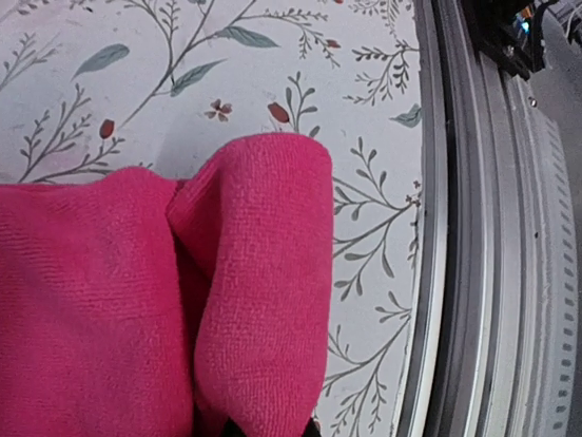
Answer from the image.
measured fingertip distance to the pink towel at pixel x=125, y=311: 0.052 m
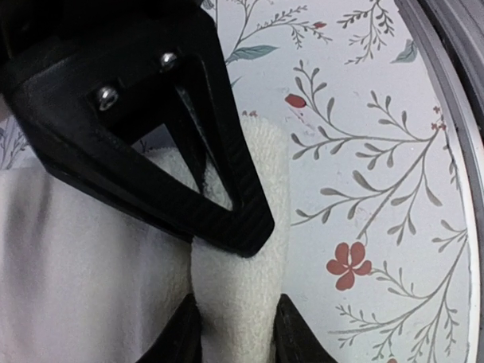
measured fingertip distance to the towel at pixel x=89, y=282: 0.077 m
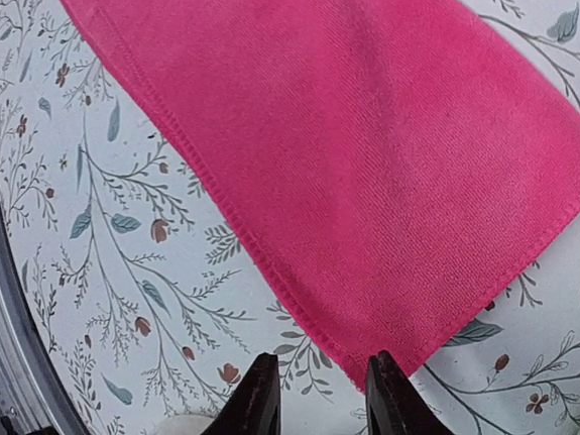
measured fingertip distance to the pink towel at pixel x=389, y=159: 0.083 m
